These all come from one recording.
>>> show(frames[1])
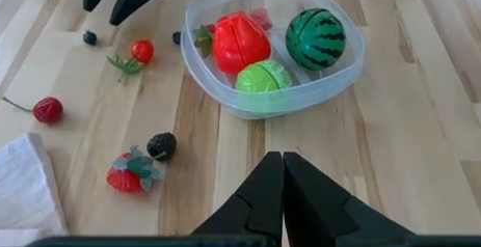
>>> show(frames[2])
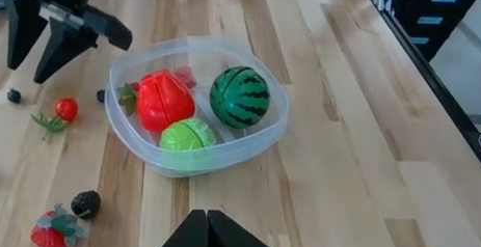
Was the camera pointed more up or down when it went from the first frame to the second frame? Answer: up
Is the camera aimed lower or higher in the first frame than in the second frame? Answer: lower
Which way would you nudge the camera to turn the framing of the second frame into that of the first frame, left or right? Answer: left
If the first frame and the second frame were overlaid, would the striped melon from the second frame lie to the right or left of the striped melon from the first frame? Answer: left
